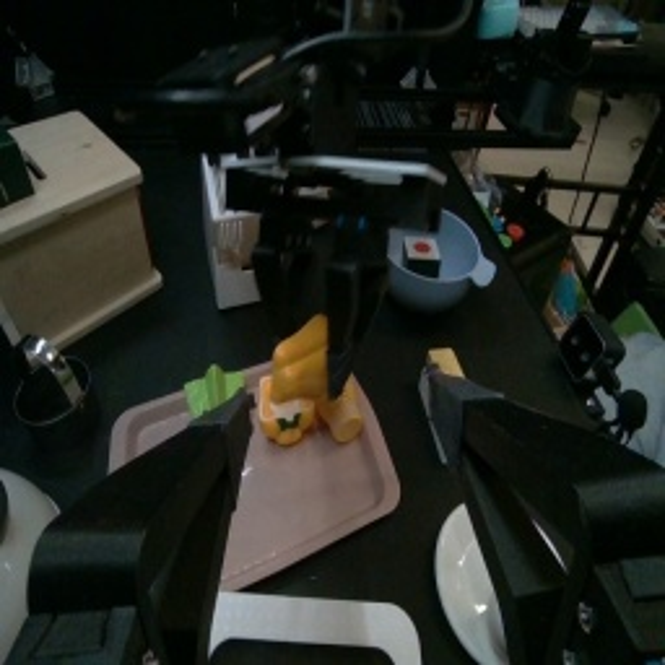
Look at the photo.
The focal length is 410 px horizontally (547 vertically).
- What is the depth value of the point at <281, 455>?
- The point at <281, 455> sits about 13.6 inches away.
- Depth-wise, the tray at pixel <313, 510> or the point at <559, 141>: which comes first?
- I'd say the tray at pixel <313, 510>.
- The point at <390, 541> — depth?
- About 12.4 inches from the camera.
